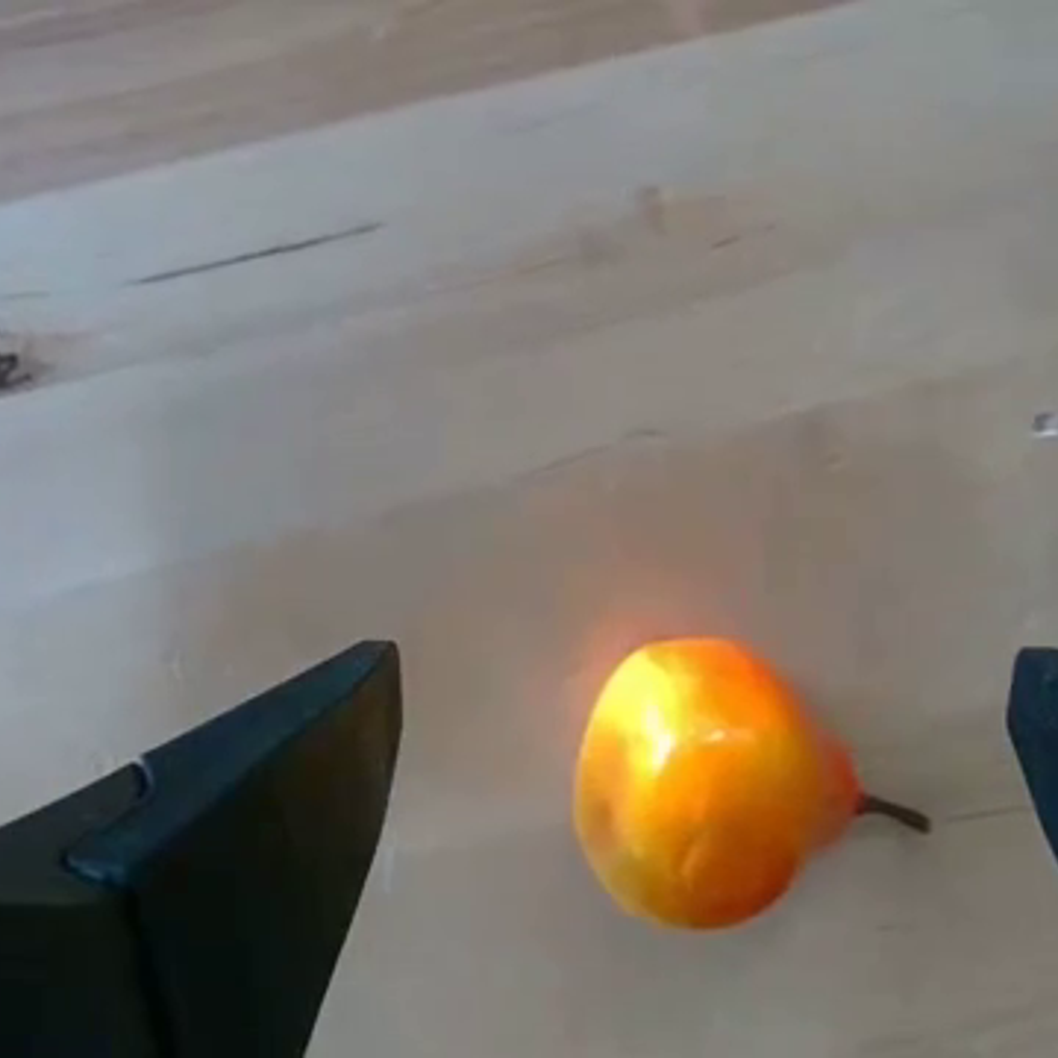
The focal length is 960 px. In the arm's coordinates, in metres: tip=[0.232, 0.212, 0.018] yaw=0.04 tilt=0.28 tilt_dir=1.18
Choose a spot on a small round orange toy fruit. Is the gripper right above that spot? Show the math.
Small round orange toy fruit: at (718, 794)
Going straight down, the gripper lands at: (705, 703)
Gap right in the picture: about -0.001 m
Gap up in the picture: about -0.006 m
Picture right, in the arm's axes = (cos(yaw), sin(yaw)) = (cos(0.04), sin(0.04)) = (0.999, 0.040)
Picture up, in the arm's axes = (-sin(yaw), cos(yaw)) = (-0.040, 0.999)
Move = gap right * picture right + gap up * picture up = -0.001 * (0.999, 0.040) + (-0.006) * (-0.040, 0.999) = (-0.001, -0.006) m
Goal = tip + move = (0.232, 0.212) + (-0.001, -0.006) = (0.231, 0.206) m
Length of the move = sqrt((-0.001)^2 + (-0.006)^2) = 0.006 m
Lined up (within 0.02 m)? 0.006 < 0.02, so yes
